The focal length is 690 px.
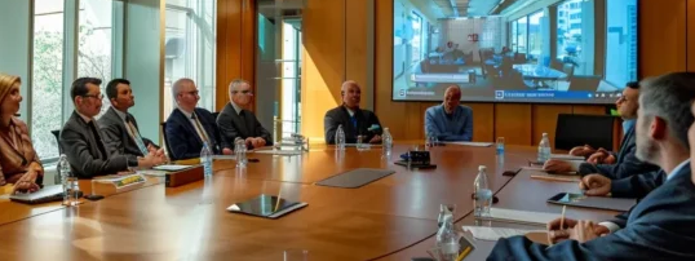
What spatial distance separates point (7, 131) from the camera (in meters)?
3.82

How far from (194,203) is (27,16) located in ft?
15.6

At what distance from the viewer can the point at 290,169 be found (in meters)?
4.37

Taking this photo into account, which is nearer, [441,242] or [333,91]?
[441,242]

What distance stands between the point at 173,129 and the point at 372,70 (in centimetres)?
399

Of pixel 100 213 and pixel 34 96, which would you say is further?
pixel 34 96

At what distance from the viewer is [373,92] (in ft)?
29.8

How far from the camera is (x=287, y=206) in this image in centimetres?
297

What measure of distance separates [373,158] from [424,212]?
2.22 meters

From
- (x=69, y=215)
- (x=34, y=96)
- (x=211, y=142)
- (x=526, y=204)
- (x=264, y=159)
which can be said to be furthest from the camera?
(x=34, y=96)

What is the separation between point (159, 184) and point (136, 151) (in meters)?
1.48

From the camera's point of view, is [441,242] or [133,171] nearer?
[441,242]

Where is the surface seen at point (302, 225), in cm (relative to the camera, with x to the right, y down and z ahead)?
(-17, 36, 264)

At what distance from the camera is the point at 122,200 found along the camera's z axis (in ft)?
10.0

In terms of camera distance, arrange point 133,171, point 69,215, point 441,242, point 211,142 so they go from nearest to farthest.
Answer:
point 441,242 → point 69,215 → point 133,171 → point 211,142

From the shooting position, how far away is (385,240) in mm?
2401

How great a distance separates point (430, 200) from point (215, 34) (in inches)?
285

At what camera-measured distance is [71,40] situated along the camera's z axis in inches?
304

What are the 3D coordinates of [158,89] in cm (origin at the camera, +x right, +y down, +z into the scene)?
(-240, -52, 858)

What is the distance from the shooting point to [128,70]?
8.71 metres

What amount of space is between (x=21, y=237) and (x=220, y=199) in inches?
41.3

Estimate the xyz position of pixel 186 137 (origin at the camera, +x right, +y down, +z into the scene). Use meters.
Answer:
(-1.33, 0.06, 5.58)

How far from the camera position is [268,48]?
9.87 meters
